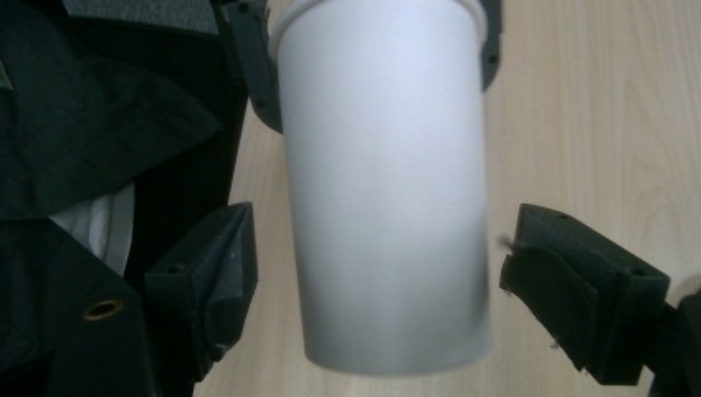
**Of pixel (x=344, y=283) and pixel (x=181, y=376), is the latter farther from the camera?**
no

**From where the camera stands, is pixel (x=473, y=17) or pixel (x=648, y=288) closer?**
pixel (x=648, y=288)

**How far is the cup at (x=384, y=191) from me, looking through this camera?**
roughly 3.6 inches

